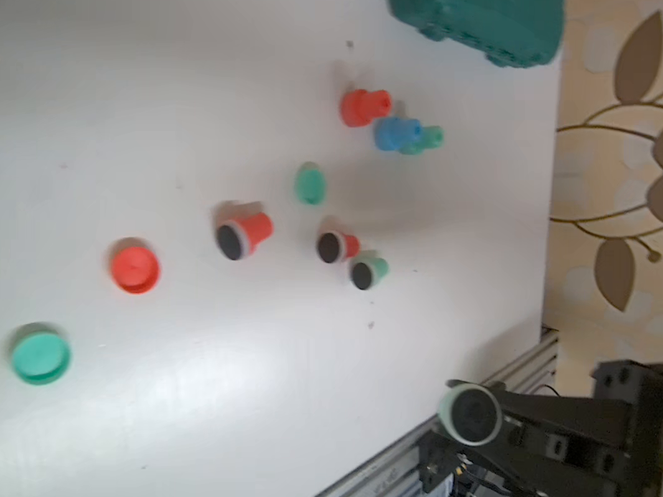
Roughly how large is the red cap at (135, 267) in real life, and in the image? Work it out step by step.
Actual size ≈ 2.7 cm
Edge pixels: (135, 246), (135, 293)
Size in pixels = 293 - 246 = 47 px
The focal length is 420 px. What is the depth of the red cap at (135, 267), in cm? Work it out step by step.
Distance = focal length * actual size / size in pixels = 420 * 2.7 / 47 = 24.1 cm
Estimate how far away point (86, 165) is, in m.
0.22
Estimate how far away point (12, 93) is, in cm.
20.0
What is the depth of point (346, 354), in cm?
38.3
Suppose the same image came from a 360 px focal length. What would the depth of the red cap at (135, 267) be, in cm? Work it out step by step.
Distance = focal length * actual size / size in pixels = 360 * 2.7 / 47 = 20.7 cm
